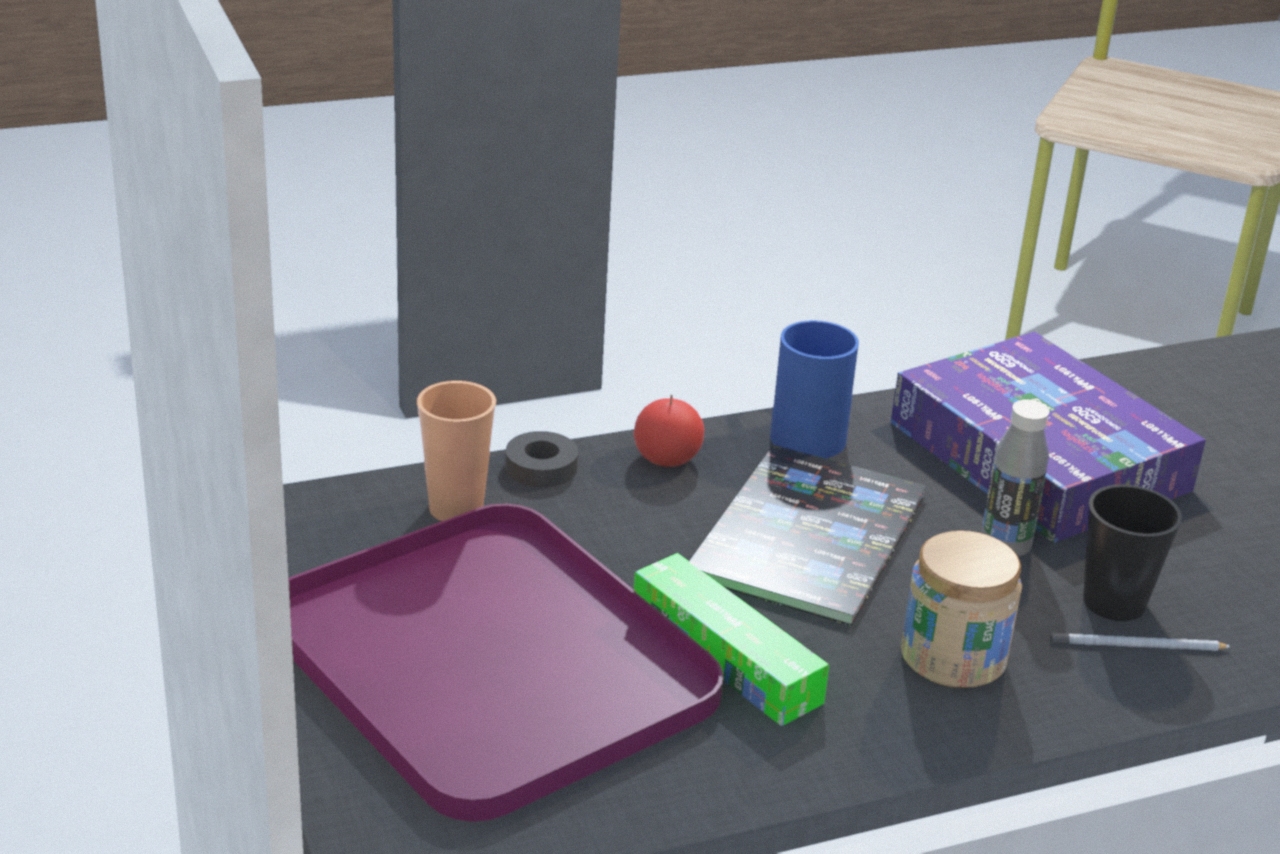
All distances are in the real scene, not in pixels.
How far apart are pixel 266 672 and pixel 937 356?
104.29 inches

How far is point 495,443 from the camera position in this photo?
3292 mm

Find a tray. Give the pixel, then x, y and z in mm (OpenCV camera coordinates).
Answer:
(495, 659), at (-114, 183, 1507)

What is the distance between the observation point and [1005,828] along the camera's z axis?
1197 millimetres

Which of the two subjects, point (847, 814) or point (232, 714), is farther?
point (847, 814)

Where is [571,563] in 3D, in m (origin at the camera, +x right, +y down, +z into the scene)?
(-0.058, 0.116, 1.621)

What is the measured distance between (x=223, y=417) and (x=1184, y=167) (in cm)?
259.6

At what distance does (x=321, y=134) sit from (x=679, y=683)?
309.9 centimetres

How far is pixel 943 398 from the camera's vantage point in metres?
1.782

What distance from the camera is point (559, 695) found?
1.473 meters

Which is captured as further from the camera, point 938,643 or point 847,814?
point 938,643

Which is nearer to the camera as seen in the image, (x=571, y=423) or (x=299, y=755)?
(x=299, y=755)

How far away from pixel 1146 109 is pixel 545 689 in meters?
2.412

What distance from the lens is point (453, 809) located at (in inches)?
53.24

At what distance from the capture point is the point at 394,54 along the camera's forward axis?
3.024 m

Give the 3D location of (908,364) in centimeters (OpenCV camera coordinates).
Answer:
(50.5, -11.8, 360.3)

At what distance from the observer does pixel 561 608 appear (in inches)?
61.70

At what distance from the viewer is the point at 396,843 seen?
133.3cm
